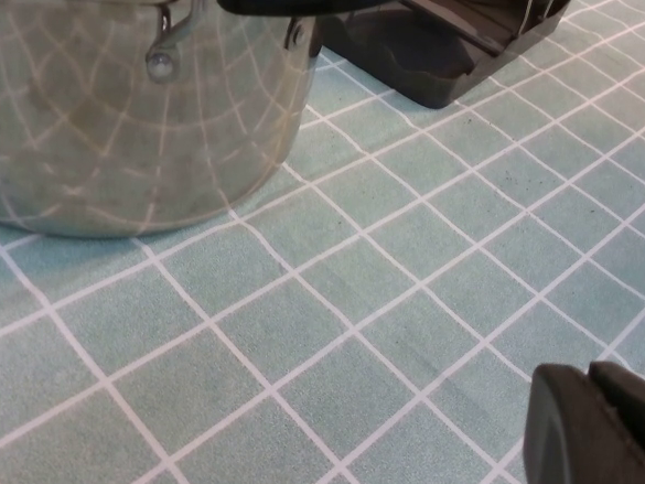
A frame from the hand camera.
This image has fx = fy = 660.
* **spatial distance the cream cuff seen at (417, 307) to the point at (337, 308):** not in view
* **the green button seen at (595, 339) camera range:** not visible
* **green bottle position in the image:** not visible
